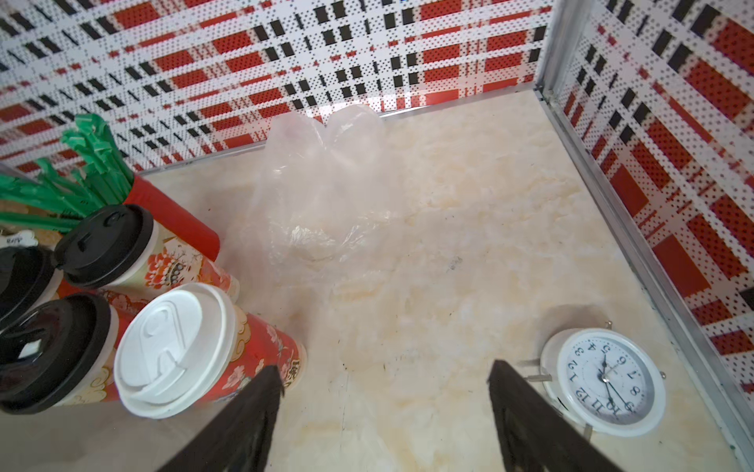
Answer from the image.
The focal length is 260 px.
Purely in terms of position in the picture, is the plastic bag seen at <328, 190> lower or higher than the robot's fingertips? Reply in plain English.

In the picture, the plastic bag seen at <328, 190> appears higher than the robot's fingertips.

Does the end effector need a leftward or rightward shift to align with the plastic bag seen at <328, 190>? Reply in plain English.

In the photo, the plastic bag seen at <328, 190> is found to the left of the gripper.

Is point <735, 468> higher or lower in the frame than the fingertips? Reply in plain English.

Point <735, 468> is lower in the frame.

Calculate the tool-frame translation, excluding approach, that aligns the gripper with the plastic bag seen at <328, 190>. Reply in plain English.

To center the plastic bag seen at <328, 190> on the tool axis, the gripper moves 3.8 in to the left and 2.5 in down.

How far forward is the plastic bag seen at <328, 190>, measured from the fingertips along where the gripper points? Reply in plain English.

To be level with the plastic bag seen at <328, 190>, the gripper must still advance 15.6 in.

